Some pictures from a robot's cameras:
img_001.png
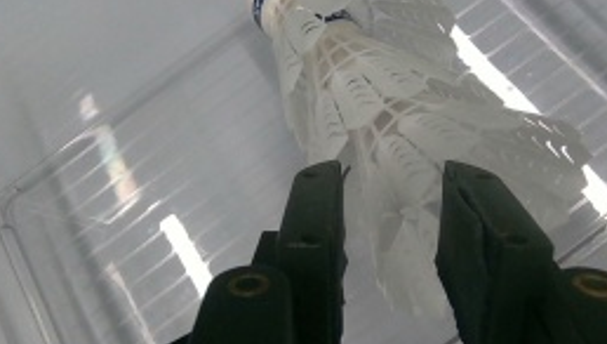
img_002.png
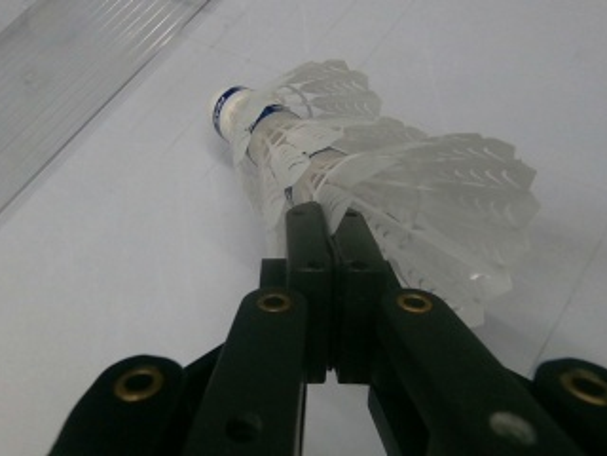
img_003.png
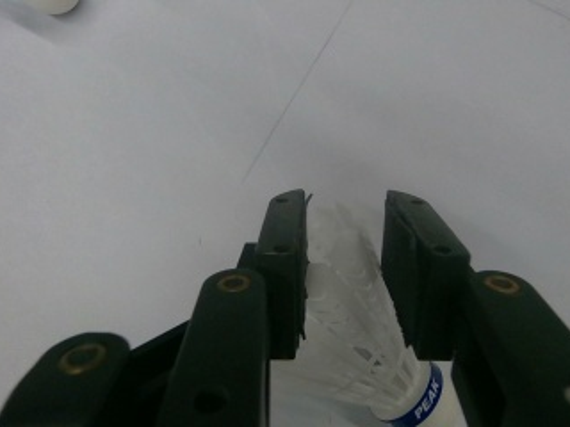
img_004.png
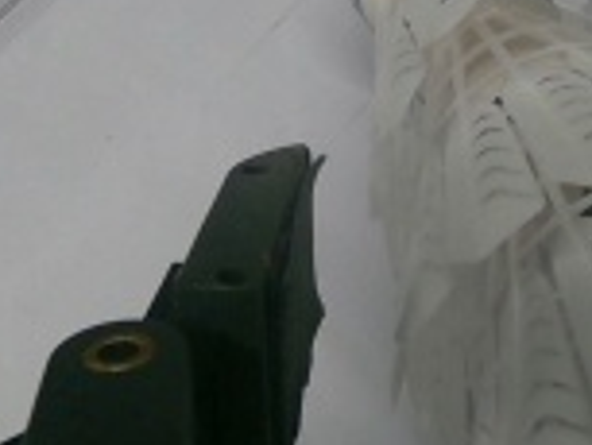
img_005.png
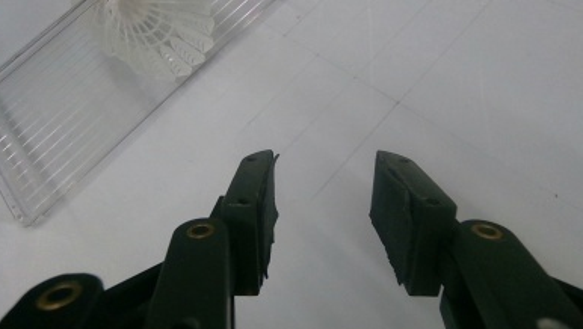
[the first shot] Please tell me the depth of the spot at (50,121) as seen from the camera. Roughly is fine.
The camera is 9 inches from the spot at (50,121).

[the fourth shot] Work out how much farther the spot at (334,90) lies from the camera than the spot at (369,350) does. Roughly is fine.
The spot at (334,90) sits 1 inch further back.

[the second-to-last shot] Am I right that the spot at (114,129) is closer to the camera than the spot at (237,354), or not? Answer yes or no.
no

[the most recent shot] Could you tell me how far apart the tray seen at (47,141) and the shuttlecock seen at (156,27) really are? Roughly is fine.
Around 4 inches, point to point.

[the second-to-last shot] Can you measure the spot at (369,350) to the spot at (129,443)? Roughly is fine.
About 3 inches apart.

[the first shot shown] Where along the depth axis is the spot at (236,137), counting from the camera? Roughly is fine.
It's 8 inches away.

